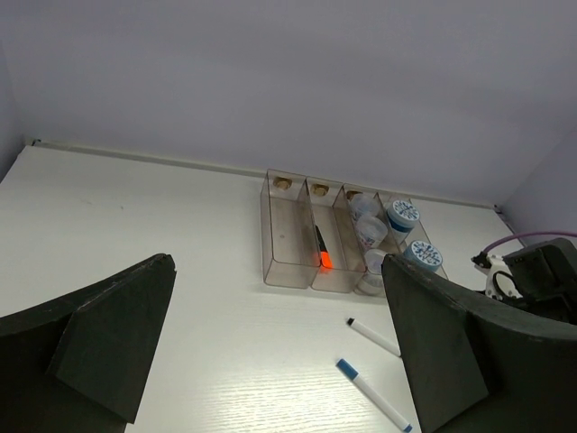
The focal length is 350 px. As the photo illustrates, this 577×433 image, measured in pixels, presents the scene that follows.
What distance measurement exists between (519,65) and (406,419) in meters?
0.710

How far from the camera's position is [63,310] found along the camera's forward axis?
0.086m

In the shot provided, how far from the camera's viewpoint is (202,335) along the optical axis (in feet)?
1.545

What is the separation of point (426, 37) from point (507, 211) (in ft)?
1.978

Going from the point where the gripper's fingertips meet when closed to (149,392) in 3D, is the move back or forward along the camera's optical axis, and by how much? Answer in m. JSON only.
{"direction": "forward", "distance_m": 0.253}

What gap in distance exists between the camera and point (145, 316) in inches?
4.83

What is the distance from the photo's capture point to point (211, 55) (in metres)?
0.616

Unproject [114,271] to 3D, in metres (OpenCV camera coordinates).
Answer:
(-0.252, 0.071, 0.501)

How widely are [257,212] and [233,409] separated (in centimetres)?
35.7

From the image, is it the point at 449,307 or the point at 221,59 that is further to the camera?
the point at 221,59

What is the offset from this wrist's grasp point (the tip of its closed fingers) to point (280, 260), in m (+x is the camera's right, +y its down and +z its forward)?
(-0.012, 0.050, 0.460)

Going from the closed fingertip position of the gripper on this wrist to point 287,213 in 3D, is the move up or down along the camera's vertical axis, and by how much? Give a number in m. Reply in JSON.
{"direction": "up", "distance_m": 0.033}

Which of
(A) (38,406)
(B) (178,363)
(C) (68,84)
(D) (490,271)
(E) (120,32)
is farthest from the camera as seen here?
(C) (68,84)

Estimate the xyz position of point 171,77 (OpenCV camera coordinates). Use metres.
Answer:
(-0.215, -0.260, 0.632)

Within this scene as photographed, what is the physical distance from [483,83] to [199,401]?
78.6 cm

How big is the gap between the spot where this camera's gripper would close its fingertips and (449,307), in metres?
0.077

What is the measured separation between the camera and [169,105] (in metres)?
0.669

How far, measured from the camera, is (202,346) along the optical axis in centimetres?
46.0

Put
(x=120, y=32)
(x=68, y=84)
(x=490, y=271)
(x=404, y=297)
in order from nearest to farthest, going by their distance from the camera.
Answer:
(x=404, y=297) < (x=490, y=271) < (x=120, y=32) < (x=68, y=84)

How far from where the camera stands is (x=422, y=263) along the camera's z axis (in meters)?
0.600

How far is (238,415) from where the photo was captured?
41.3 cm

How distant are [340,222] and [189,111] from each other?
370 mm

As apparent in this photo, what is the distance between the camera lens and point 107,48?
0.584 meters

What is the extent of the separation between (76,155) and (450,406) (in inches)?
28.67

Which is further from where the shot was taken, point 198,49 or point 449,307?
point 198,49

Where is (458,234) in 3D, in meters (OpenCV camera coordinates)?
(0.396, 0.030, 0.831)

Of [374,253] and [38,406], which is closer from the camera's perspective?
[38,406]
